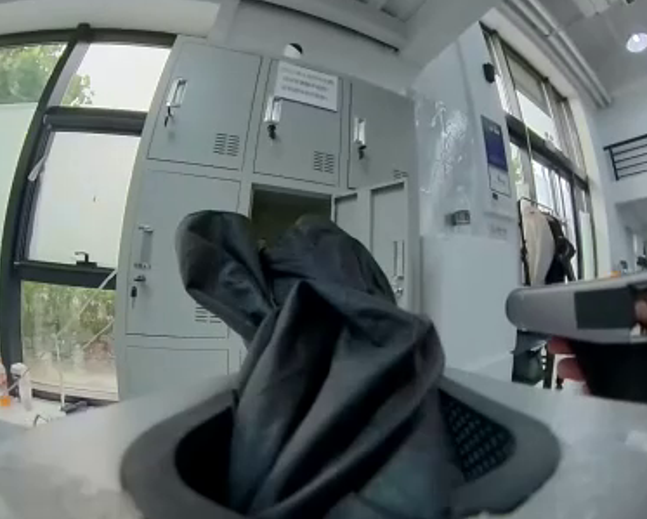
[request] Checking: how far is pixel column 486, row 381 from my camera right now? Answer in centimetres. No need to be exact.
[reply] 8 centimetres
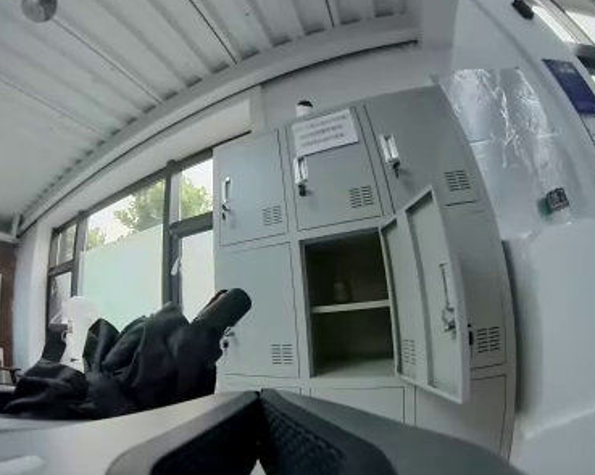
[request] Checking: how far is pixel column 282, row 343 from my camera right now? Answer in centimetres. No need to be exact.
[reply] 67 centimetres
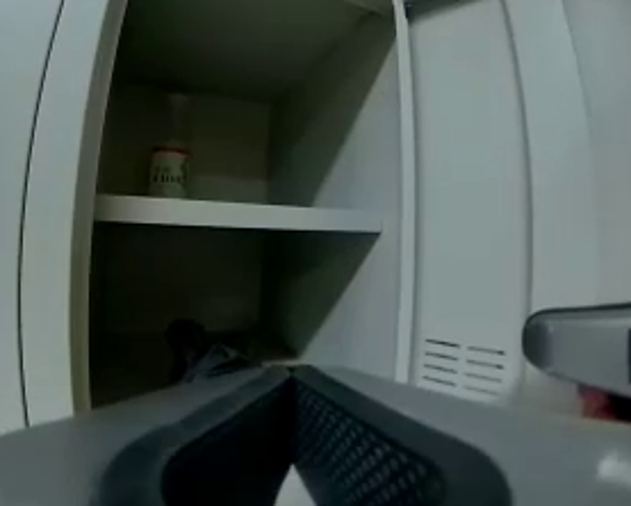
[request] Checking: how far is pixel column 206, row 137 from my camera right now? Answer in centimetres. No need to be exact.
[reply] 56 centimetres
